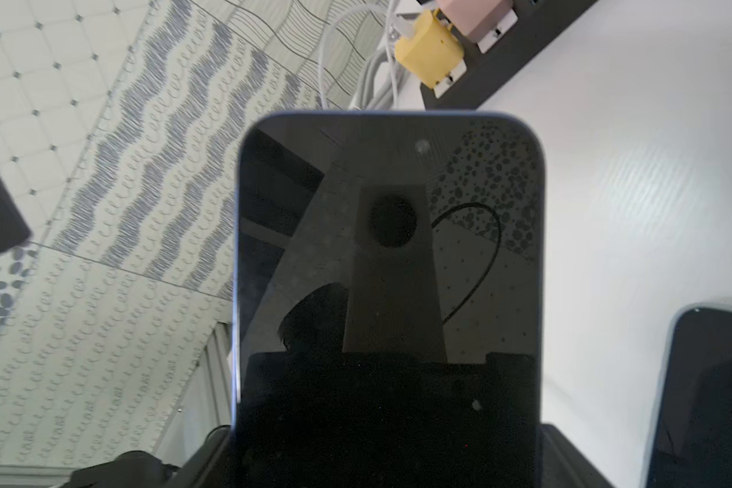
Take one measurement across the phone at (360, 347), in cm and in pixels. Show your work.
Real span: about 7.0 cm
Edge pixels: (235, 345), (539, 350)
Span in pixels = sqrt((539 - 235)^2 + (350 - 345)^2) = 304 px
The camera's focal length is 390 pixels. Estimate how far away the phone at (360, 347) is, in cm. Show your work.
Distance = focal length * real span / span in pixels = 390 * 7.0 / 304 = 9.0 cm
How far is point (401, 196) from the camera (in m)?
0.09
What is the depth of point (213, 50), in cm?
54.0
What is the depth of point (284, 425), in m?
0.09
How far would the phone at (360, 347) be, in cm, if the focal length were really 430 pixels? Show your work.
Distance = focal length * real span / span in pixels = 430 * 7.0 / 304 = 9.9 cm
